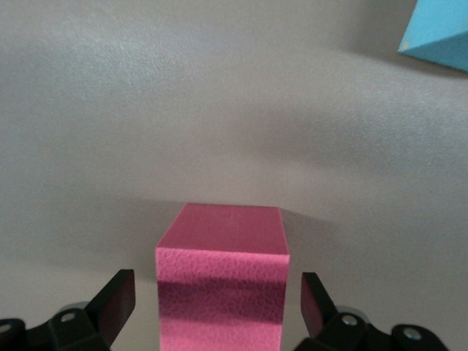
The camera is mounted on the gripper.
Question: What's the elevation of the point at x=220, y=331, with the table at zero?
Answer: 0.060 m

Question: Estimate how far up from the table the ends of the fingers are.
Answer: 0.028 m

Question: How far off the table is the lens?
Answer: 0.169 m

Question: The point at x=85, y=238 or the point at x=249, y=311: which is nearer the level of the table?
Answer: the point at x=85, y=238

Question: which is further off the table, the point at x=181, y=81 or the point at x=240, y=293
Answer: the point at x=240, y=293

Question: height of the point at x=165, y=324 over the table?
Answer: 0.061 m

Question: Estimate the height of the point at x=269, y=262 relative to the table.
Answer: 0.059 m

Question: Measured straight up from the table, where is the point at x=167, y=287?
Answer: 0.060 m

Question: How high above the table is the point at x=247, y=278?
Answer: 0.059 m

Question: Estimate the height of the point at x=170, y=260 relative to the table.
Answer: 0.059 m

